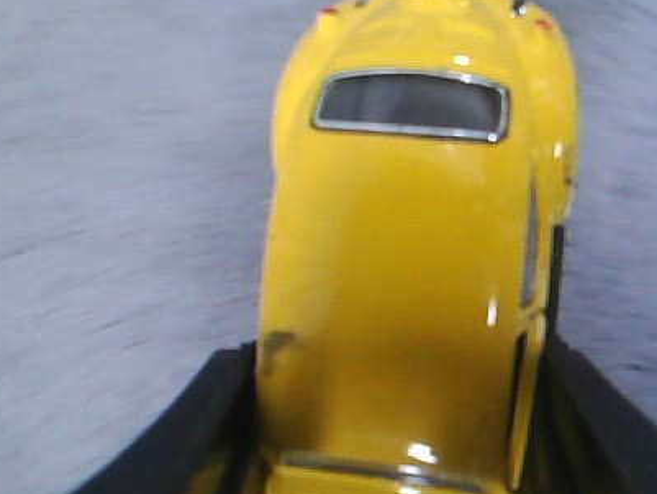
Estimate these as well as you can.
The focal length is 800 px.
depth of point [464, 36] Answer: Its depth is about 11.2 centimeters.
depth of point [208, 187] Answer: Its depth is about 23.5 centimeters.
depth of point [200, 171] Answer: Its depth is about 23.6 centimeters.
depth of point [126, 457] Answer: Its depth is about 9.0 centimeters.
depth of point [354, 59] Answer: Its depth is about 11.2 centimeters.
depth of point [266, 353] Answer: Its depth is about 11.0 centimeters.
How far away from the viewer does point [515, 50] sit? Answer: It's roughly 11.4 centimeters from the lens.
